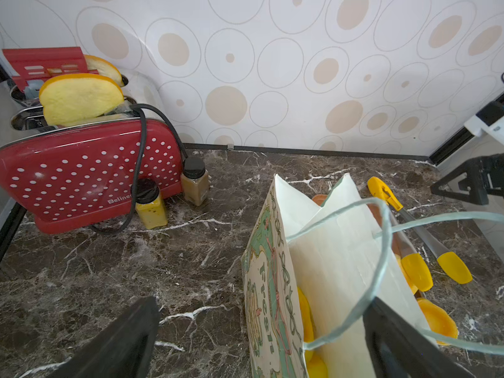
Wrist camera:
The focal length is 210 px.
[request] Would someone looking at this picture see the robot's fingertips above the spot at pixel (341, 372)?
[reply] yes
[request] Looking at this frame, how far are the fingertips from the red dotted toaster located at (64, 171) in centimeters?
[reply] 35.9 cm
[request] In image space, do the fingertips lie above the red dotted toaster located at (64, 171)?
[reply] no
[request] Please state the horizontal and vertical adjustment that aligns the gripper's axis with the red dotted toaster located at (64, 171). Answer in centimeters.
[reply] left 28.1 cm, then down 2.9 cm
